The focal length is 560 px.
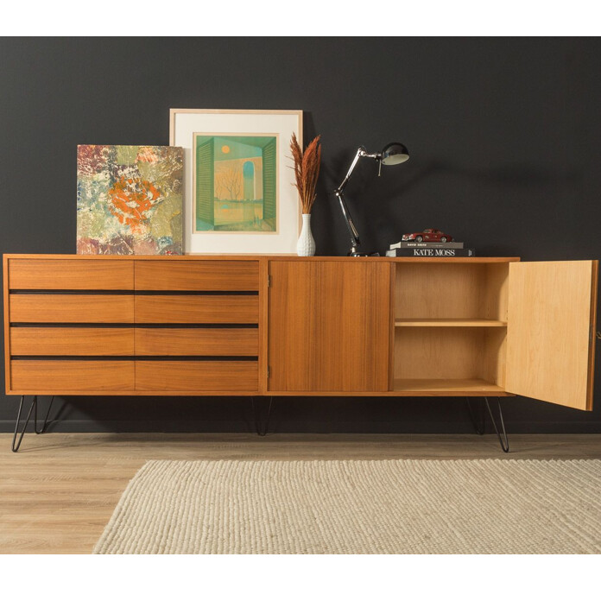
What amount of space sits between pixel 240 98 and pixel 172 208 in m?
0.69

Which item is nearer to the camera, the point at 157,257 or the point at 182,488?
the point at 182,488

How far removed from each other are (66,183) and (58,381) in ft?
3.49

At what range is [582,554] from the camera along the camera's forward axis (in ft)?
5.63

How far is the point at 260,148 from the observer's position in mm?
2972

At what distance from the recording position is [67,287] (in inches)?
103

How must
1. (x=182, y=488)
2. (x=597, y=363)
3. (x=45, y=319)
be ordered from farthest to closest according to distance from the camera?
(x=597, y=363), (x=45, y=319), (x=182, y=488)

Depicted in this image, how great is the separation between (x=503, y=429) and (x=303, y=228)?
4.48 ft

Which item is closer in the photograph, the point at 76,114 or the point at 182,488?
the point at 182,488

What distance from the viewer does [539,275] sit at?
2488 millimetres

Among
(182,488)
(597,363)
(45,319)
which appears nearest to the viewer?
(182,488)

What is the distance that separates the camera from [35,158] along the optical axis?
2983 mm

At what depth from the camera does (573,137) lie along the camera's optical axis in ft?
10.0

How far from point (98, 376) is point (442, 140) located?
7.01 ft

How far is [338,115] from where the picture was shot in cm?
301

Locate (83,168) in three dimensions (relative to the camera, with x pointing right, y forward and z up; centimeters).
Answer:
(-113, 292, 68)

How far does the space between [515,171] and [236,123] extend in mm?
1522

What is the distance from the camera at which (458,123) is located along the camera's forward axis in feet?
9.95

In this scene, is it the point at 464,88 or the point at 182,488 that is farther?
the point at 464,88

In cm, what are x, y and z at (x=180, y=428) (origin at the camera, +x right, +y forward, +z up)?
(-64, 302, -69)

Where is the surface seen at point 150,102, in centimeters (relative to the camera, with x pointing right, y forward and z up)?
(-80, 298, 105)

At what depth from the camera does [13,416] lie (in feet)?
9.87
